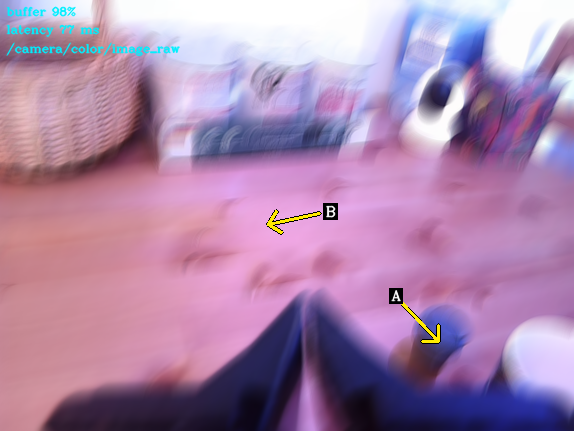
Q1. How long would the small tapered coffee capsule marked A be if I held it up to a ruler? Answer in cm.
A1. 4.8 cm

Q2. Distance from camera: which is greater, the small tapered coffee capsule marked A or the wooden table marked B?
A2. The wooden table

